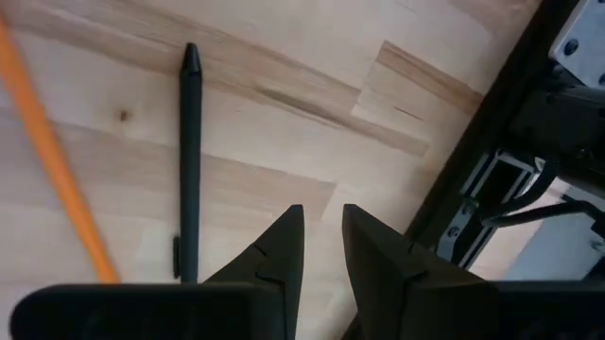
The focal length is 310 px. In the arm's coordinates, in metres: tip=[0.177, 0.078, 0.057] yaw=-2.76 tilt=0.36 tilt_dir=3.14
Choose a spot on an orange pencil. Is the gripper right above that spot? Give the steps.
Orange pencil: pixel (36, 130)
Spot straight below the gripper: (278, 144)
Gap right in the picture ≈ -0.103 m
Gap up in the picture ≈ 0.023 m
Picture right, in the arm's axes = (cos(yaw), sin(yaw)) = (cos(-2.76), sin(-2.76)) = (-0.928, -0.372)
Picture up, in the arm's axes = (-sin(yaw), cos(yaw)) = (0.372, -0.928)
Move = gap right × picture right + gap up × picture up = -0.103 × (-0.928, -0.372) + 0.023 × (0.372, -0.928) = (0.104, 0.017) m
Target = tip + move = (0.177, 0.078) + (0.104, 0.017) = (0.281, 0.095) m
Length of the move = √(0.104² + 0.017²) = 0.105 m
Lined up (within 0.02 m)? 0.105 ≥ 0.02, so no
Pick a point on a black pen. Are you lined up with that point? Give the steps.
Black pen: pixel (185, 245)
Spot straight below the gripper: (278, 144)
Gap right in the picture ≈ -0.056 m
Gap up in the picture ≈ -0.049 m
Picture right, in the arm's axes = (cos(yaw), sin(yaw)) = (cos(-2.76), sin(-2.76)) = (-0.928, -0.372)
Picture up, in the arm's axes = (-sin(yaw), cos(yaw)) = (0.372, -0.928)
Move = gap right × picture right + gap up × picture up = -0.056 × (-0.928, -0.372) + (-0.049) × (0.372, -0.928) = (0.034, 0.066) m
Target = tip + move = (0.177, 0.078) + (0.034, 0.066) = (0.211, 0.144) m
Length of the move = √(0.034² + 0.066²) = 0.074 m
Lined up (within 0.02 m)? 0.074 ≥ 0.02, so no
